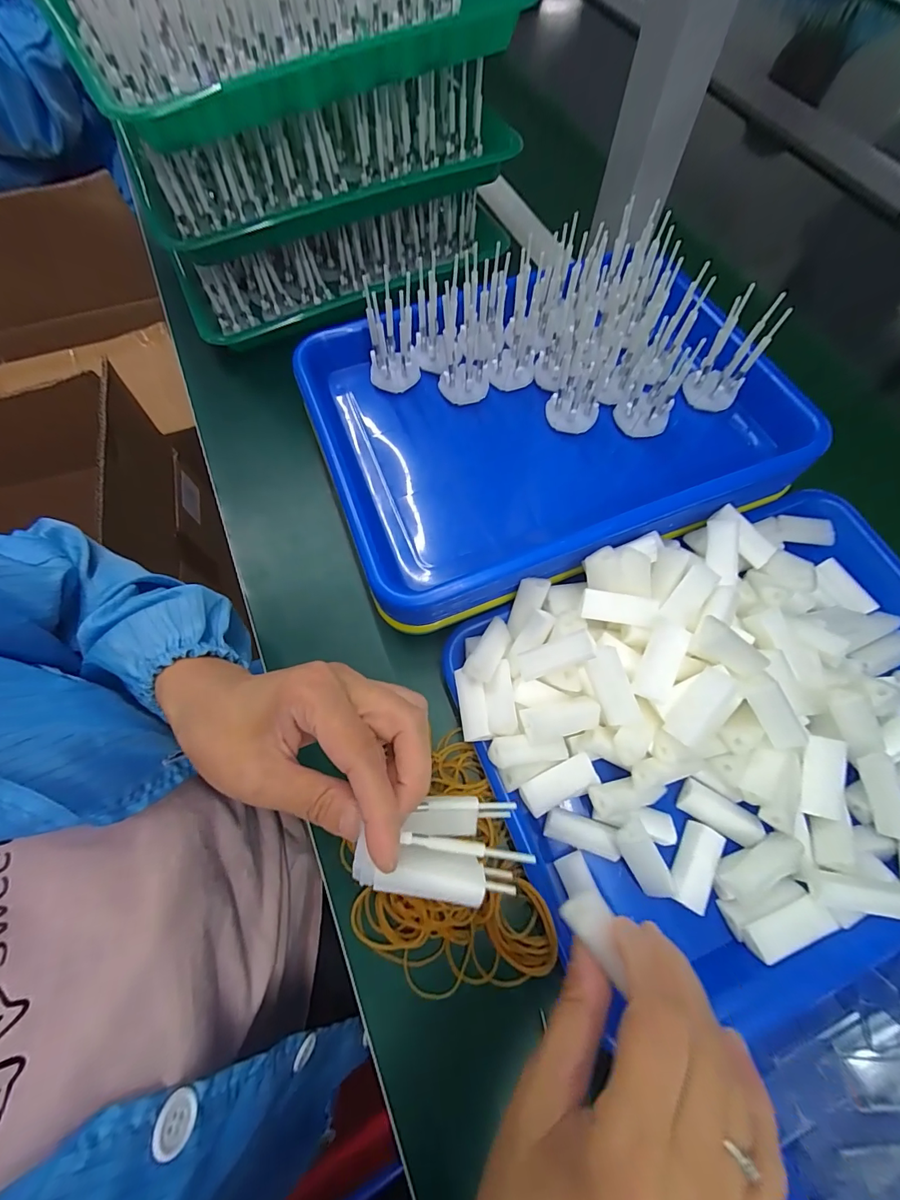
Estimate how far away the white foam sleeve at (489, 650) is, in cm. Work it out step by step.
Edge pixels: (506, 624), (471, 680)
Real span ≈ 4.2 cm
Span in pixels = √((506 - 471)² + (680 - 624)²) = 66 px
Focal length ≈ 440 px
Distance from the camera = focal length × real span / span in pixels = 440 × 4.2 / 66 = 28.0 cm
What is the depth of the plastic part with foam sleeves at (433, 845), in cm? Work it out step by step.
Edge pixels: (360, 835), (534, 862)
Real span ≈ 7.8 cm
Span in pixels = √((534 - 360)² + (862 - 835)²) = 176 px
Distance from the camera = focal length × real span / span in pixels = 440 × 7.8 / 176 = 19.5 cm
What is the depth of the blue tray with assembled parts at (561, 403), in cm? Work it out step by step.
Edge pixels: (335, 488), (790, 312)
Real span ≈ 36.4 cm
Span in pixels = √((790 - 335)² + (488 - 312)²) = 488 px
Distance from the camera = focal length × real span / span in pixels = 440 × 36.4 / 488 = 32.8 cm
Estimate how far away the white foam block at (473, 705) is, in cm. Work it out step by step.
Edge pixels: (462, 668), (473, 742)
Real span ≈ 4.7 cm
Span in pixels = √((473 - 462)² + (742 - 668)²) = 75 px
Distance from the camera = focal length × real span / span in pixels = 440 × 4.7 / 75 = 27.6 cm
